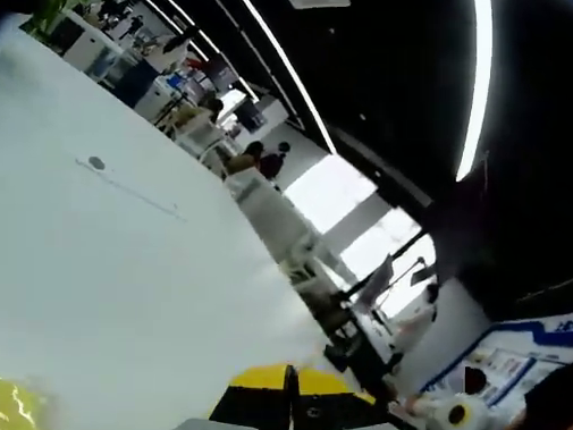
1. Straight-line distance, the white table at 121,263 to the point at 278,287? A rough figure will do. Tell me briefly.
It's about 499 mm.
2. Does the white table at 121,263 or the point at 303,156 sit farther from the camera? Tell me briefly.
I think the point at 303,156.
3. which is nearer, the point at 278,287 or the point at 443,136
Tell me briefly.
The point at 278,287 is in front.
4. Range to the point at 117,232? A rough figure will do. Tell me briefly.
That's 276 mm.
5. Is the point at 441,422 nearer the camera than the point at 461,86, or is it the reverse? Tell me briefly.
The point at 441,422.
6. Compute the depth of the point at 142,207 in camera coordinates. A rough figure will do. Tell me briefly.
Approximately 383 mm.
